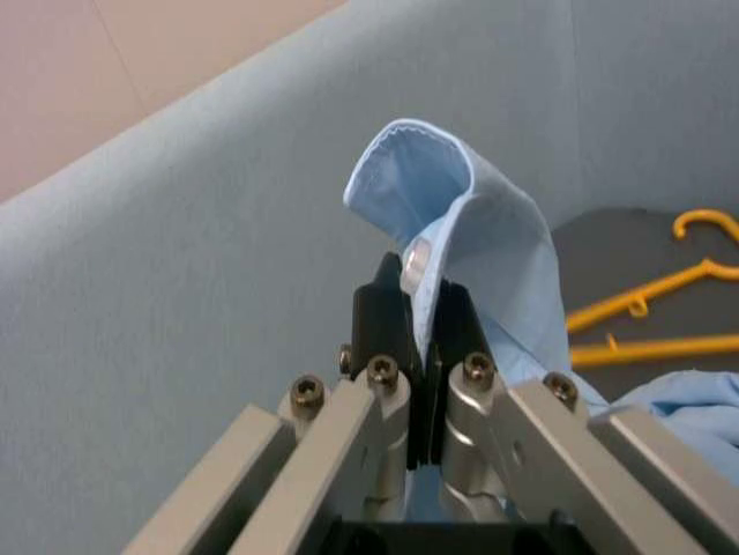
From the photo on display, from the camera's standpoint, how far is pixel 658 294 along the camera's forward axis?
471 millimetres

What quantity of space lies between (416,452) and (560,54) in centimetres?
62.2

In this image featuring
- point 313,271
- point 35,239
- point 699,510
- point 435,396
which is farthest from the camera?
point 313,271

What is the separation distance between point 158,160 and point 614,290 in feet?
1.842

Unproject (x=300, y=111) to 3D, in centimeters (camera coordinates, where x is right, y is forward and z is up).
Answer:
(-7.0, 40.8, 13.6)

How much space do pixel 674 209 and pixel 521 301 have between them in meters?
0.540

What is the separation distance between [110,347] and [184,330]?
6.7cm

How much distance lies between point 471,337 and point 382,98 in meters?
0.388

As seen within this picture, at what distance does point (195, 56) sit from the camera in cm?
47.5

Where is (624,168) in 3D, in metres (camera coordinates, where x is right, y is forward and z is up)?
(0.397, 0.573, 0.128)

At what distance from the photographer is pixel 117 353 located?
14.71 inches

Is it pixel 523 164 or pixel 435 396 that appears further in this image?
pixel 523 164

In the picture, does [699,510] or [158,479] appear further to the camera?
[158,479]

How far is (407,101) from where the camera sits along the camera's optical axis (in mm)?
473

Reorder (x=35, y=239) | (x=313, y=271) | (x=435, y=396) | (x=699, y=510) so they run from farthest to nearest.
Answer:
(x=313, y=271), (x=35, y=239), (x=435, y=396), (x=699, y=510)

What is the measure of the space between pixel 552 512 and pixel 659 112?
597mm

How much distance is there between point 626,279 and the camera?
504 mm

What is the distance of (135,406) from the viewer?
0.391 metres

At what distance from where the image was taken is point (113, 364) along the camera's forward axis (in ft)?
1.227

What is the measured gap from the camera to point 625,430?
0.074 metres

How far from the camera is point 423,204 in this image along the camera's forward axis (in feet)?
0.491

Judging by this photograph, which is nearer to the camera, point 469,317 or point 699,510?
point 699,510

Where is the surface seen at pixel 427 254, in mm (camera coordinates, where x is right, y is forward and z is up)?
(20, 123, 6)
